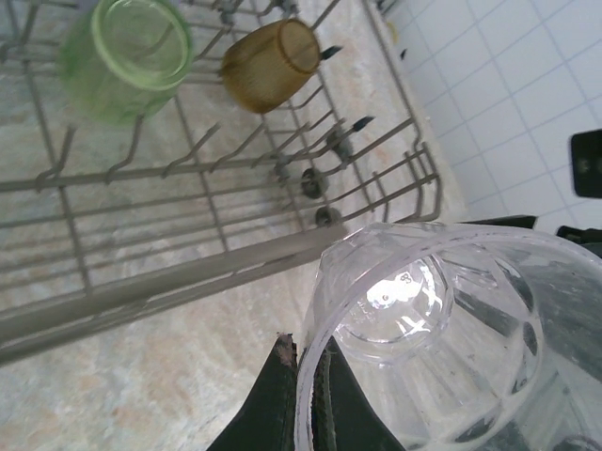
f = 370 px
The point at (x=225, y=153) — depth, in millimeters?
390
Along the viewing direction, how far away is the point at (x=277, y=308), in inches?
14.4
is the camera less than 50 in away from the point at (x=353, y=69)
Yes.
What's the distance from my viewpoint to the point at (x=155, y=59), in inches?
9.7
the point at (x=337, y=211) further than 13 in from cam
Yes.
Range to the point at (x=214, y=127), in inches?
15.3
